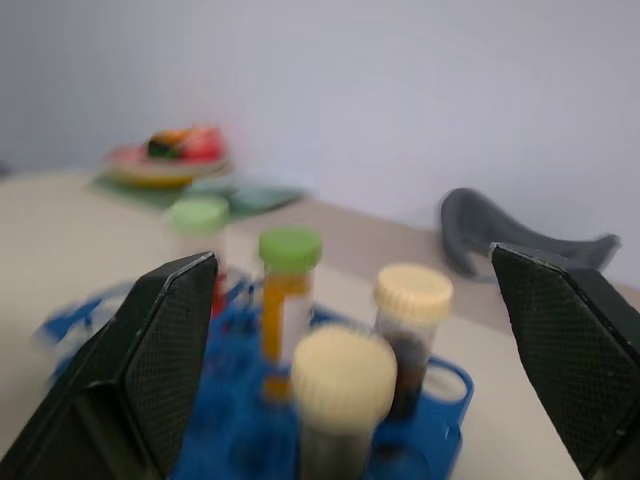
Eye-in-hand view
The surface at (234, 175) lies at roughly 71.4 cm from the camera.
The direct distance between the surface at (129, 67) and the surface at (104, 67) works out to 7.5 cm.
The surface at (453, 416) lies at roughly 18.9 cm from the camera.
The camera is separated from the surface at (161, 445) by 6.5 cm.
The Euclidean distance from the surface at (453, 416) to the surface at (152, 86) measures 82.1 cm.
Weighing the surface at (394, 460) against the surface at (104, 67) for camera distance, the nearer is the surface at (394, 460).
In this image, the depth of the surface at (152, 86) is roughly 79.1 cm.
